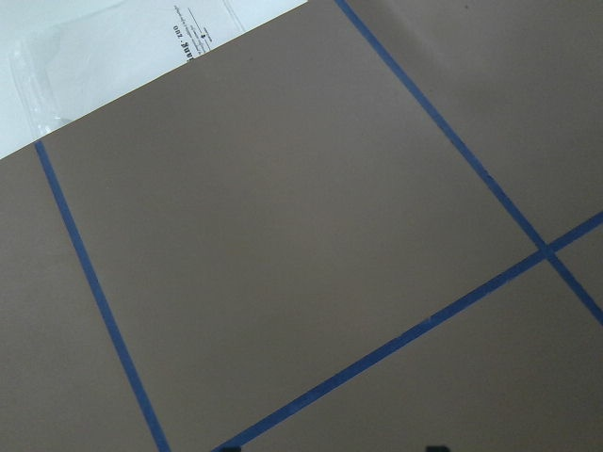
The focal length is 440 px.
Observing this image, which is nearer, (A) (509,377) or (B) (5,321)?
(A) (509,377)

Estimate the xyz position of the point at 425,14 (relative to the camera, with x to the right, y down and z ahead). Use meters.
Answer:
(0.147, -0.255, 0.521)

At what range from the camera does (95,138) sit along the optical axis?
502 millimetres

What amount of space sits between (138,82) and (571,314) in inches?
20.96

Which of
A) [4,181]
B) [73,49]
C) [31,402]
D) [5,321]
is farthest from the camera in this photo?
[73,49]

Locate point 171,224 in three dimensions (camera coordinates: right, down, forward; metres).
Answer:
(-0.136, -0.004, 0.459)

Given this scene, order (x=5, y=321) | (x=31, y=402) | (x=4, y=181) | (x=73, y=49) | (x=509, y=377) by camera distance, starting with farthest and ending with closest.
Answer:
(x=73, y=49)
(x=4, y=181)
(x=5, y=321)
(x=31, y=402)
(x=509, y=377)

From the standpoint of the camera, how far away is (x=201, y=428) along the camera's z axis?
392 mm

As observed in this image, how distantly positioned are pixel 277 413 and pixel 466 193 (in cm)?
28.0

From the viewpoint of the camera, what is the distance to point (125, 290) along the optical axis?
0.44 metres

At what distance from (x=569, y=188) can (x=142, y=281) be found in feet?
1.43

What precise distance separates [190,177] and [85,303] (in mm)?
167

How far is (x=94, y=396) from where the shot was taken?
409 millimetres

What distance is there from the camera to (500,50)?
1.626 ft

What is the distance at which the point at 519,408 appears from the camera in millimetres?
374

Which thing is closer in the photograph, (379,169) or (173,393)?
(173,393)

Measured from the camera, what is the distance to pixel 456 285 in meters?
0.41

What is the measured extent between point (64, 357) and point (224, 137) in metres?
0.28

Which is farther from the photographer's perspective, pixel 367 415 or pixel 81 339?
pixel 81 339

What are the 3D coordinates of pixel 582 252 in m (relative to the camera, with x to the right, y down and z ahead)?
(0.265, 0.023, 0.413)

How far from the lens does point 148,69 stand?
21.33 inches

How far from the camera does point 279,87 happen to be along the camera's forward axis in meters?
0.50

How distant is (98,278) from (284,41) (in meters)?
0.34
